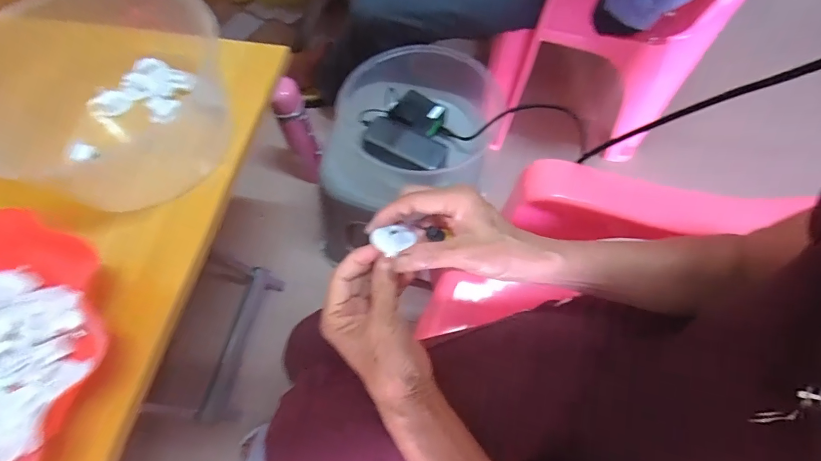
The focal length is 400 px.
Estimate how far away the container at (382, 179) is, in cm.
62.7
